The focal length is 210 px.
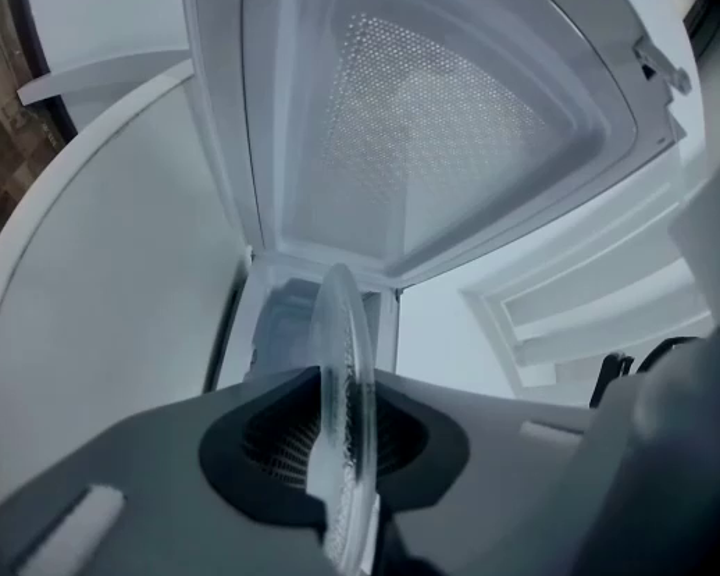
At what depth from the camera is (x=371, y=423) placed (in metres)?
0.088

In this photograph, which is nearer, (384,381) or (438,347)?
(384,381)

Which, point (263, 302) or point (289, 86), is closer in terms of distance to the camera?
point (289, 86)

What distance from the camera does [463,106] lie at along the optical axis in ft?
0.244

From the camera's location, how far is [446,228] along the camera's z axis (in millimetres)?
176

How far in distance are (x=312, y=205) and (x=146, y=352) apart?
0.549 ft

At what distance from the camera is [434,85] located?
6.7 centimetres

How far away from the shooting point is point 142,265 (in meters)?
0.077

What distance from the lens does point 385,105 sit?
0.079m

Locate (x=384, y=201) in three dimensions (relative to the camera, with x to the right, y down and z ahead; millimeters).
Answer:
(20, -66, 153)

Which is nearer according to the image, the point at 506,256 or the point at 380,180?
the point at 380,180

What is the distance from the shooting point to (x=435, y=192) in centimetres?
13.7

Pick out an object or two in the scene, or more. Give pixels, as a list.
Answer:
- plate [341,362]

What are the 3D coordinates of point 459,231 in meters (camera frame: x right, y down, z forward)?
(0.086, -0.047, 0.171)

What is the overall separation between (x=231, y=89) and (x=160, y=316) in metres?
0.145

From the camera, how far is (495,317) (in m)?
1.003

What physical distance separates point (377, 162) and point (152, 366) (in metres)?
0.205

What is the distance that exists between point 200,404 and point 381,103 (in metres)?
0.153
